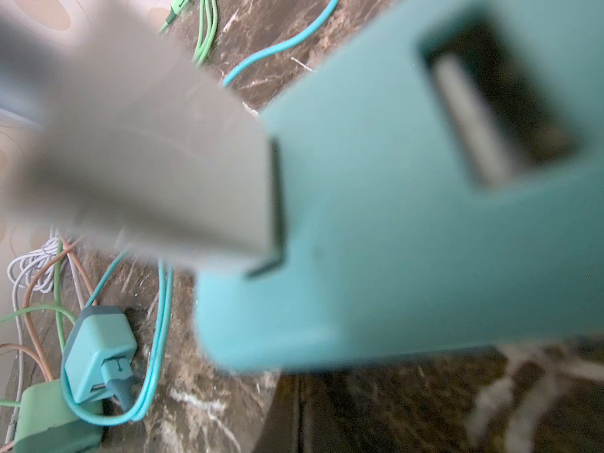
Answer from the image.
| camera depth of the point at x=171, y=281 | 0.16 m. |
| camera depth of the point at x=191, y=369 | 0.14 m. |
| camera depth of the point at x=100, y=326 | 0.17 m. |
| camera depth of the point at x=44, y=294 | 0.35 m. |
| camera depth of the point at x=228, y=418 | 0.12 m. |
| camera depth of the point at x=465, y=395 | 0.07 m. |
